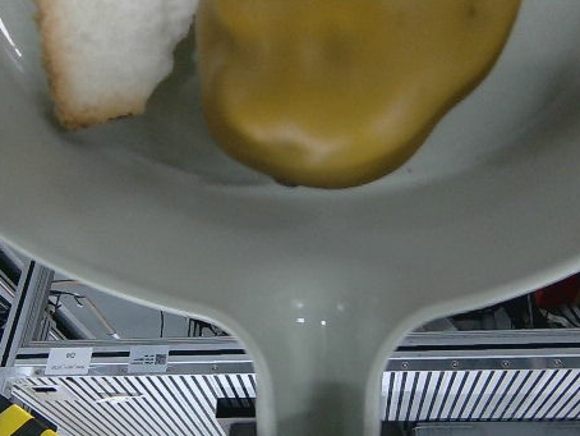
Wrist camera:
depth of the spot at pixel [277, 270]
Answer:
16.3 cm
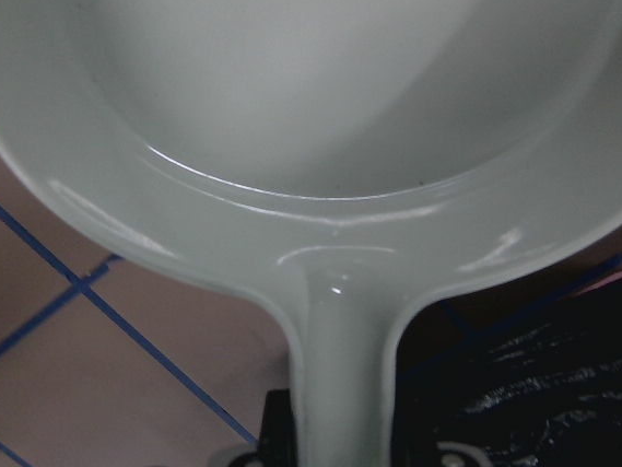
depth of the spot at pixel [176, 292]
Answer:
43.0 cm
